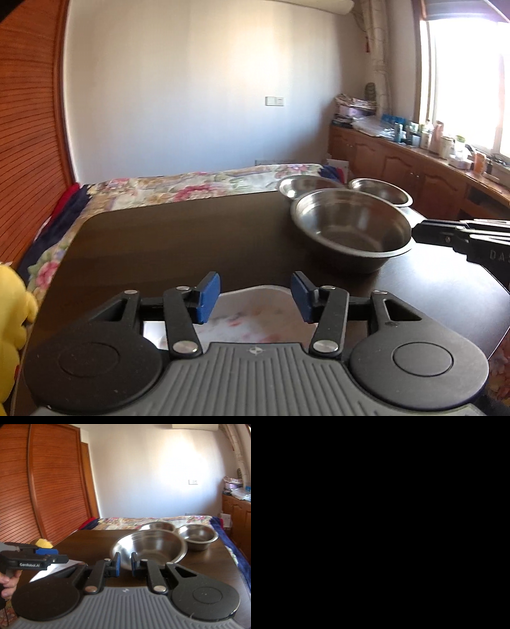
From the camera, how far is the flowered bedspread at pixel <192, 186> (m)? 1.21 m
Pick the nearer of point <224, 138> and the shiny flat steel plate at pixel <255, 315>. The shiny flat steel plate at pixel <255, 315>
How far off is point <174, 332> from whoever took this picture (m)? 0.07 m
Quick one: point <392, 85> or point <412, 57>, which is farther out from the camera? Point <392, 85>
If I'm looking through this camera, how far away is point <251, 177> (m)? 1.33 m
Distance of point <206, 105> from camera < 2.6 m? Yes
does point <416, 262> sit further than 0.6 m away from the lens No
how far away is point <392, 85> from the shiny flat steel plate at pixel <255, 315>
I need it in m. 2.25 m
